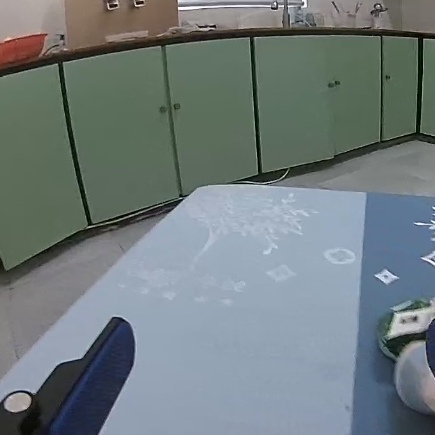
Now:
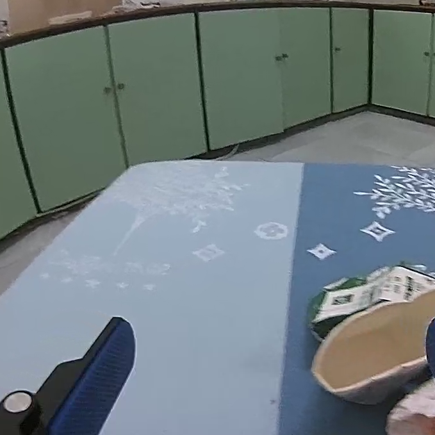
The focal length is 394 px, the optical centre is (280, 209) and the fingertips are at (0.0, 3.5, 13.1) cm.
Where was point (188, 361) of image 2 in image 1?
[265, 370]
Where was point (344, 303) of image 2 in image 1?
[411, 323]
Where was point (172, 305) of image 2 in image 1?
[246, 319]
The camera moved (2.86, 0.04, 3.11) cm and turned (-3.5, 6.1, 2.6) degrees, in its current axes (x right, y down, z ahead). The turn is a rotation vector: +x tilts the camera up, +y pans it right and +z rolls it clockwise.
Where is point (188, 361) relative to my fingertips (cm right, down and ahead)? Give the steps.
Match in image 1: (265, 370)
Lens distortion: too large to triangulate
Depth: about 24.7 cm
Right of the camera: about -6.2 cm
Down from the camera: about 10.3 cm
Offset = (right, down, depth) - fingertips = (-6.2, 10.3, 24.7) - (0.0, 3.5, 13.1) = (-6.2, 6.8, 11.6) cm
Between the fingers? no
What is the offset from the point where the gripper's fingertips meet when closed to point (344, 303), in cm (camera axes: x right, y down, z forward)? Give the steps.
Match in image 1: (411, 323)
Lens distortion: too large to triangulate
Depth: about 25.6 cm
Right of the camera: about 4.3 cm
Down from the camera: about 6.4 cm
Offset = (right, down, depth) - fingertips = (4.3, 6.4, 25.6) - (0.0, 3.5, 13.1) = (4.3, 2.9, 12.5) cm
Between the fingers? no
